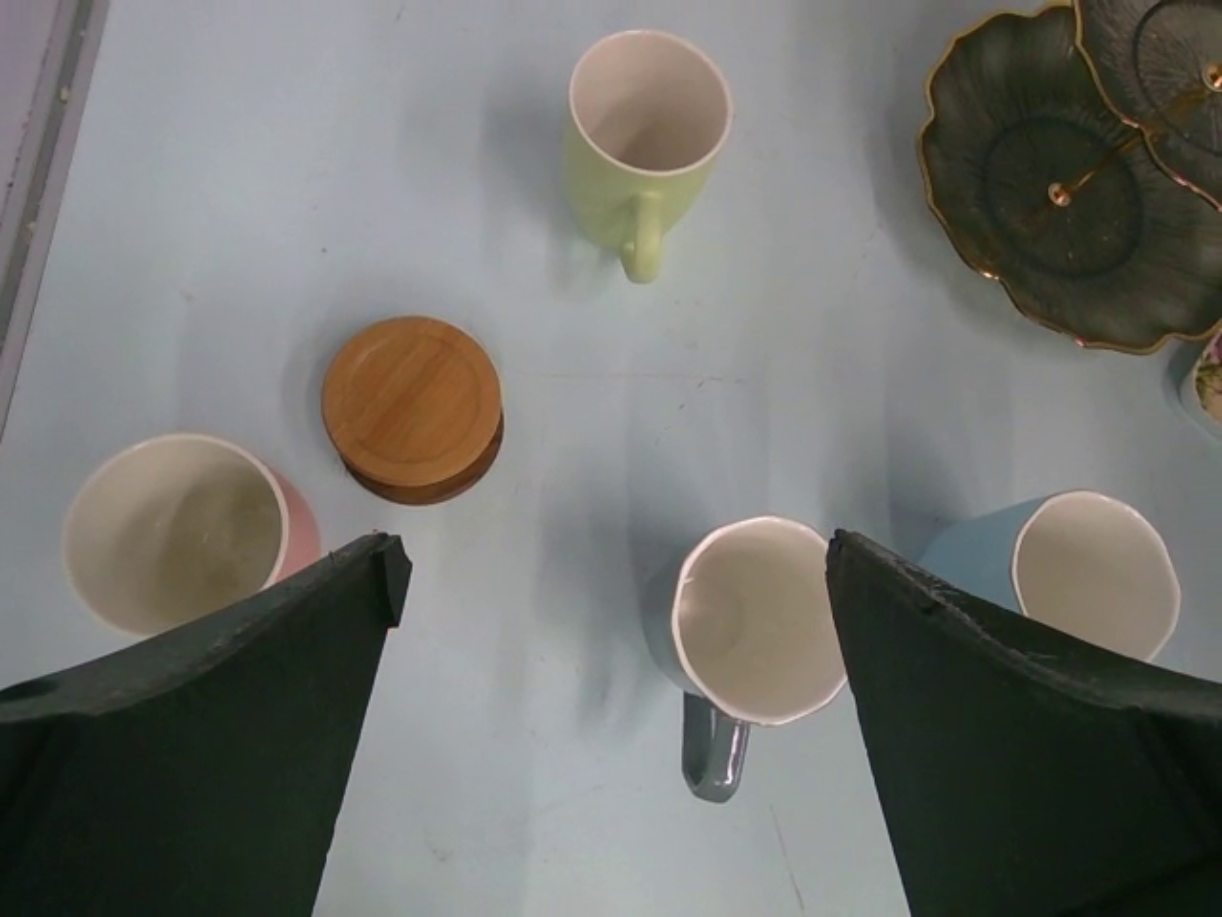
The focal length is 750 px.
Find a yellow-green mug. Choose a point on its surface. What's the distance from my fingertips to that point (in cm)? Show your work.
Where the fingertips would meet: at (608, 552), depth ≈ 14.9 cm
Yellow-green mug: at (652, 109), depth ≈ 40.0 cm
Ahead = object depth - fingertip depth = 40.0 - 14.9 = 25.1 cm
Right of the fingertips ≈ 2.1 cm
Down from the fingertips ≈ -20.8 cm
Straight-line distance = √(ahead² + right² + down²) = √(25.1² + 2.1² + (-20.8)²) = 32.7 cm
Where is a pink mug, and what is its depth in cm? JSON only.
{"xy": [184, 526], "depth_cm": 35.1}
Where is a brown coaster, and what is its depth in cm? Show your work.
Position in the image: (413, 419)
Edge pixels: (413, 318), (413, 503)
Size in the image = 503 - 318 = 185 px
Actual size ≈ 9.8 cm
Distance from the camera = focal length × actual size / size in the image = 750 × 9.8 / 185 = 39.7 cm
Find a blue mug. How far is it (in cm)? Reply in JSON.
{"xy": [1075, 562], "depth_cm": 37.4}
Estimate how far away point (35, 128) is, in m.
0.44
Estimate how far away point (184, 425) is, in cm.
39.6
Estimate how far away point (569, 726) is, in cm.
39.3
